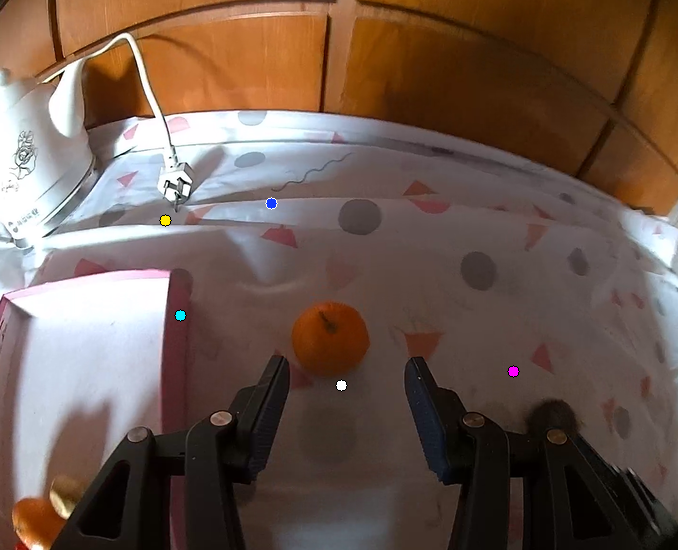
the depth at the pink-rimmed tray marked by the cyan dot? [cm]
15 centimeters
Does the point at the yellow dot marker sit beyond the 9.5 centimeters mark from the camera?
yes
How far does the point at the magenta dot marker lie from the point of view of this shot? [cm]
17 centimeters
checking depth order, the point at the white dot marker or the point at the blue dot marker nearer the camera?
the point at the white dot marker
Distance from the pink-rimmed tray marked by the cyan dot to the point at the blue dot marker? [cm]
11 centimeters
